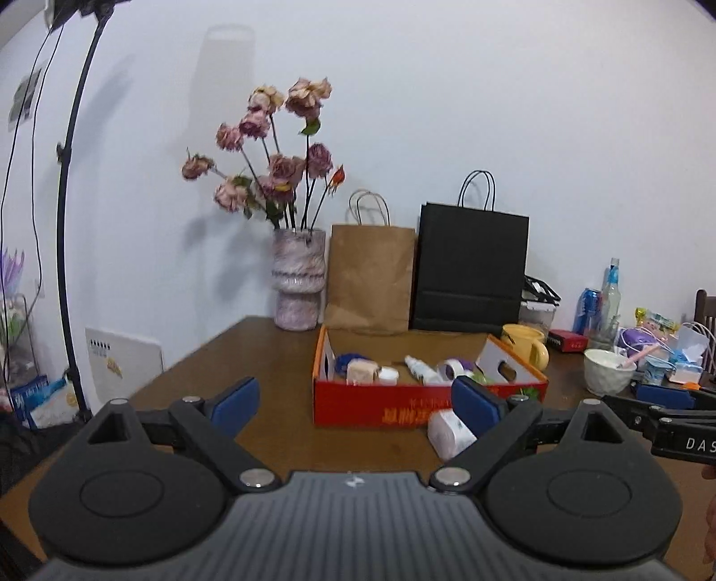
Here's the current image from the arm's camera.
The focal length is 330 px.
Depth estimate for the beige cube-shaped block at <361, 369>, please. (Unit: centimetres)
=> Around 49.6 cm
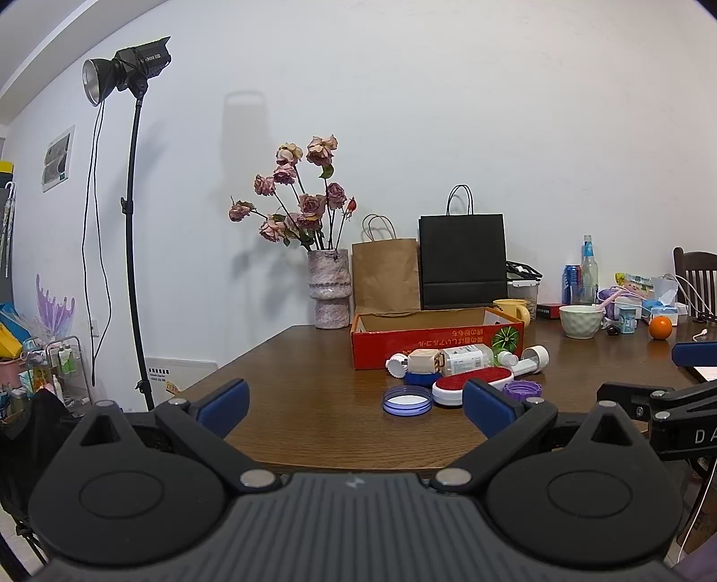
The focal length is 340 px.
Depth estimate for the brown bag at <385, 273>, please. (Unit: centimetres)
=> Around 100.2 cm
